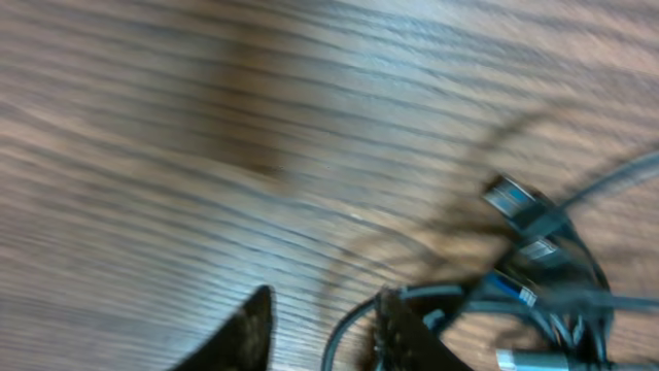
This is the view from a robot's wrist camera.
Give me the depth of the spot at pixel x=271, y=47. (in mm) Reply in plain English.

In camera coordinates, the spot at pixel x=271, y=47 has a depth of 106 mm.

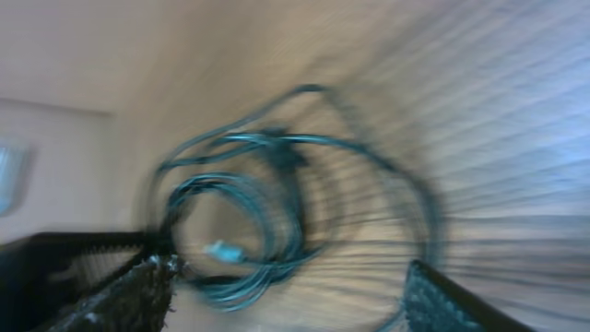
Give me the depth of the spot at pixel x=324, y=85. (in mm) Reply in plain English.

In camera coordinates, the spot at pixel x=324, y=85 has a depth of 211 mm.

